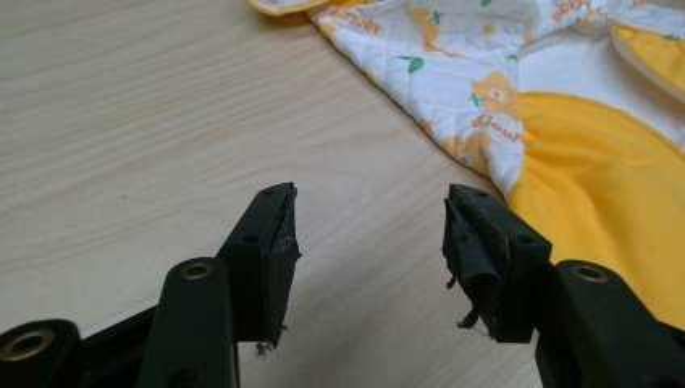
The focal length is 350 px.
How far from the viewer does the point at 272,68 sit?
0.182 meters

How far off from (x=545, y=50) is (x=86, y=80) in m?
0.245

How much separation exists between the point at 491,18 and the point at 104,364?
21.9 centimetres

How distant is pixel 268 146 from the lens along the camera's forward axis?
156 mm

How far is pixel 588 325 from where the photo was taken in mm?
54

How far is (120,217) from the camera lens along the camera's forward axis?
13.3 centimetres

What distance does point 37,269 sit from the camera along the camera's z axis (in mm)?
121

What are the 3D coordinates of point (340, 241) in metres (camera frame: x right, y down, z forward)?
(-0.001, 0.018, 0.134)

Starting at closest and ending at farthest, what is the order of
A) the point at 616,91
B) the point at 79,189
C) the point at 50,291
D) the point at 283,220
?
the point at 283,220 < the point at 50,291 < the point at 79,189 < the point at 616,91

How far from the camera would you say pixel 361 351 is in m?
0.115

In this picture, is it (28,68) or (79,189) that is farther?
(28,68)

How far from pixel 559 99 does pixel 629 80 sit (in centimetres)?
5.9

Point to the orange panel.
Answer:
[596, 201]

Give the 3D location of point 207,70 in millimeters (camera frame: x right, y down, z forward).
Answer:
(-69, -63, 178)

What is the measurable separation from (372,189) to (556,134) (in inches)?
3.45

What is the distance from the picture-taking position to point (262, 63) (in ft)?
0.602

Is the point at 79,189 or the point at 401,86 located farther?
the point at 401,86

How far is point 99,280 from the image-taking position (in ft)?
0.395
